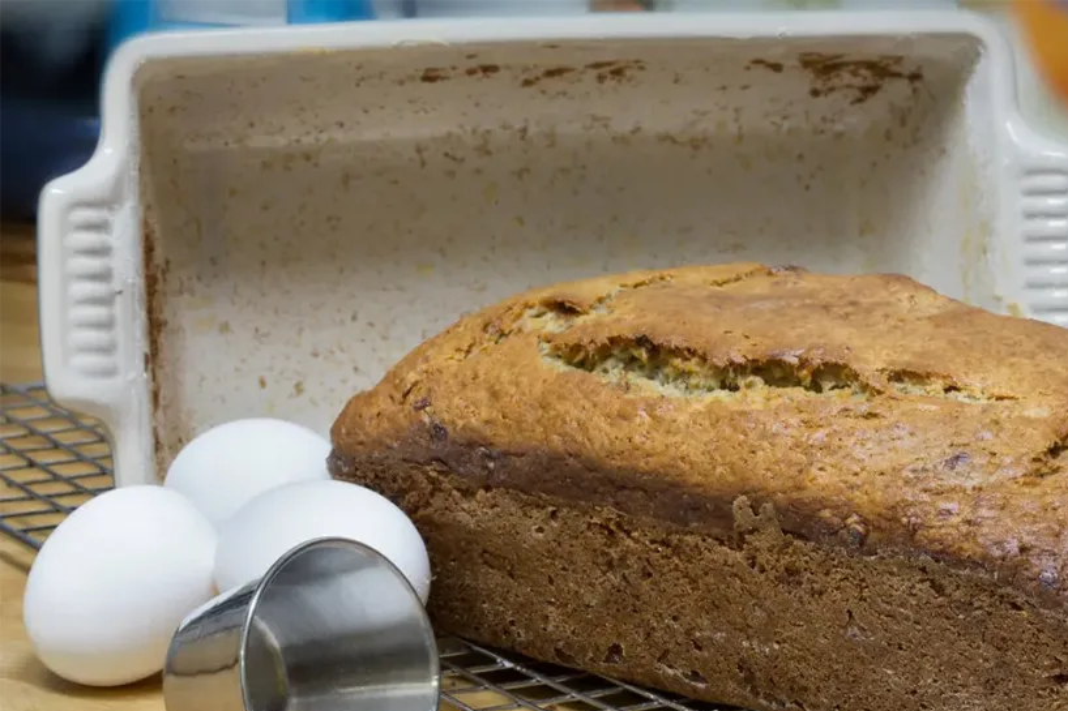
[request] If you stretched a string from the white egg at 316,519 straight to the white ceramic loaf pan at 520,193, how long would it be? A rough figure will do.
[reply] 8 in
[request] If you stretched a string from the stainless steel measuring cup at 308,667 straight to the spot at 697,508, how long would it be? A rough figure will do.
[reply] 4 in
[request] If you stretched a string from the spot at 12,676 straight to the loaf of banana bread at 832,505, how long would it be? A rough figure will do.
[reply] 8 in
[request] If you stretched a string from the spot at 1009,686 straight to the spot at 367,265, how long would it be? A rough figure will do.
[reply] 12 in
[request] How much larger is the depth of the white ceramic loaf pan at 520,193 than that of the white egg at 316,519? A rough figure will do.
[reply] 7 in
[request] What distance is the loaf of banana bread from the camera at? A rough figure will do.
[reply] 23 in
